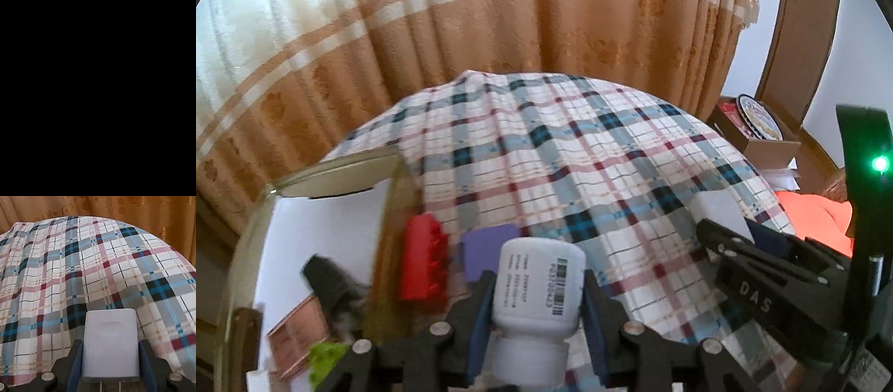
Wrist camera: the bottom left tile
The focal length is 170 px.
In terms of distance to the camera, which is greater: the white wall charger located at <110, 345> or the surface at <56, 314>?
the surface at <56, 314>
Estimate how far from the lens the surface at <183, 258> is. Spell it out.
seventeen centimetres
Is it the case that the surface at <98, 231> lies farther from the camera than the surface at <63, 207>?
no
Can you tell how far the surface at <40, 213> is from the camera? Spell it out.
forty-six centimetres
